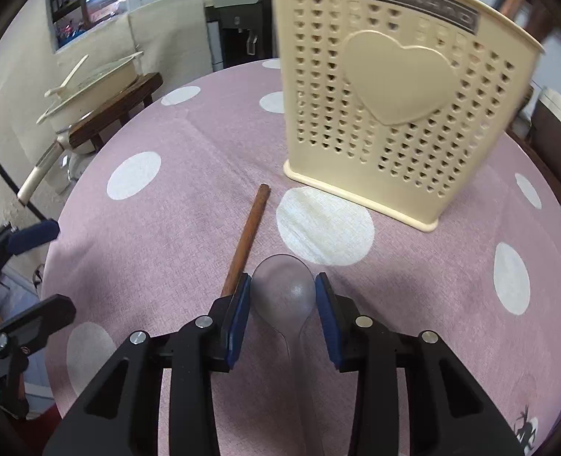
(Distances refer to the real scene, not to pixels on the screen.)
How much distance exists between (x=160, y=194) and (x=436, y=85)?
0.21 meters

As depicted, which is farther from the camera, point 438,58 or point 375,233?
point 375,233

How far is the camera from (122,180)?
189 millimetres

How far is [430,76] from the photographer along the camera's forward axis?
0.07m

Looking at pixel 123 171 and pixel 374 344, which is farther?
pixel 123 171

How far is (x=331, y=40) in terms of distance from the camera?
7.9 cm

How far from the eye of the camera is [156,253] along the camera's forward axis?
0.14 m

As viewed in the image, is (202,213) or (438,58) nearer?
(438,58)

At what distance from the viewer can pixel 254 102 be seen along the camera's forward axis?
25.5 centimetres

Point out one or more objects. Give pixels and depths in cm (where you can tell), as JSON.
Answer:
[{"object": "pink dotted tablecloth", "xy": [172, 242], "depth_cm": 14.8}, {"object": "cream perforated utensil holder", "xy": [400, 107], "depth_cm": 9.0}, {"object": "clear plastic spoon", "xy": [284, 290]}, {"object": "brown wooden chopstick", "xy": [246, 238], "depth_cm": 14.4}]

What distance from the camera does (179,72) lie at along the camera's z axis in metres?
0.69

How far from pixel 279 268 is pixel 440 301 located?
11.0cm

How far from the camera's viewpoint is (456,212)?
0.15 m

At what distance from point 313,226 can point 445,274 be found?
0.338ft

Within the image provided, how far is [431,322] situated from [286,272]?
3.93 inches

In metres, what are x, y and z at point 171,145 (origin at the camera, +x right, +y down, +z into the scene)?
(-0.119, -0.089, 0.214)

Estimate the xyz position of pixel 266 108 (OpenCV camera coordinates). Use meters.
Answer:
(-0.017, -0.144, 0.245)

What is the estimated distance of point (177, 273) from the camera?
13.5cm
